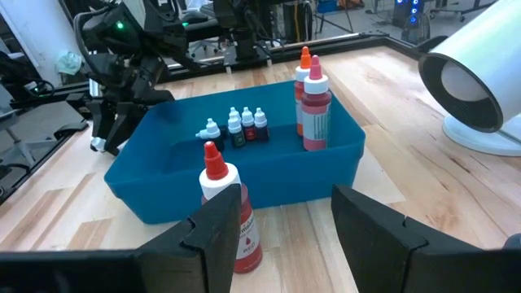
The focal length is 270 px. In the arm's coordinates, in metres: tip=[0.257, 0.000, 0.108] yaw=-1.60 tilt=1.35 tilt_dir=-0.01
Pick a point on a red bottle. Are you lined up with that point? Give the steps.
Red bottle: pixel (248, 238)
Spot straight below the gripper: below the picture
Gap right in the picture ≈ -0.031 m
Gap up in the picture ≈ 0.051 m
Picture right, in the arm's axes = (cos(yaw), sin(yaw)) = (cos(-1.60), sin(-1.60)) = (-0.029, -1.000)
Picture up, in the arm's axes = (-sin(yaw), cos(yaw)) = (1.000, -0.029)
Move = gap right * picture right + gap up * picture up = -0.031 * (-0.029, -1.000) + 0.051 * (1.000, -0.029) = (0.052, 0.030) m
Target = tip + move = (0.257, 0.000) + (0.052, 0.030) = (0.309, 0.030) m
Length of the move = sqrt(0.052^2 + 0.030^2) = 0.060 m
Lined up (within 0.02 m)? 0.060 >= 0.02, so no
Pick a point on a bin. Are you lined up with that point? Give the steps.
Bin: pixel (342, 166)
Spot straight below the gripper: below the picture
Gap right in the picture ≈ 0.057 m
Gap up in the picture ≈ 0.119 m
Picture right, in the arm's axes = (cos(yaw), sin(yaw)) = (cos(-1.60), sin(-1.60)) = (-0.029, -1.000)
Picture up, in the arm's axes = (-sin(yaw), cos(yaw)) = (1.000, -0.029)
Move = gap right * picture right + gap up * picture up = 0.057 * (-0.029, -1.000) + 0.119 * (1.000, -0.029) = (0.117, -0.060) m
Target = tip + move = (0.257, 0.000) + (0.117, -0.060) = (0.374, -0.060) m
Length of the move = sqrt(0.117^2 + (-0.060)^2) = 0.131 m
Lined up (within 0.02 m)? 0.131 >= 0.02, so no
